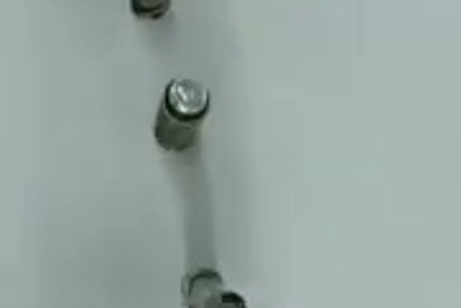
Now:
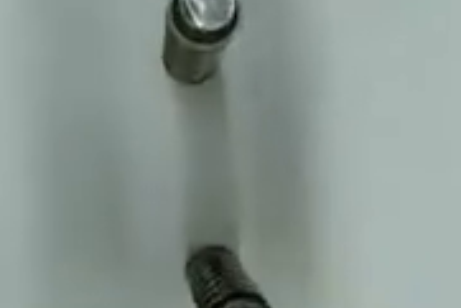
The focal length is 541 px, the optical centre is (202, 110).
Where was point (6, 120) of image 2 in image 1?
[31, 184]
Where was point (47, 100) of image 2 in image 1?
[63, 168]
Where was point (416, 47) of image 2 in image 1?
[350, 116]
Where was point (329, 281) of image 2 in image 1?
[289, 303]
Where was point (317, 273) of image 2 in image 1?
[278, 297]
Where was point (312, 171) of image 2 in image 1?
[270, 217]
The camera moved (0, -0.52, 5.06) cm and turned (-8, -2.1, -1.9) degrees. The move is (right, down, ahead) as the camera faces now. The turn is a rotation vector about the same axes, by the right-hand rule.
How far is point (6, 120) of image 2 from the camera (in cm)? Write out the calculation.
Same point in image 1: (31, 184)
Lens distortion: too large to triangulate
Depth by eye ≈ 16.0 cm
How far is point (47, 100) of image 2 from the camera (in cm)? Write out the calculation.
Same point in image 1: (63, 168)
Lens distortion: too large to triangulate
Depth by eye ≈ 16.2 cm
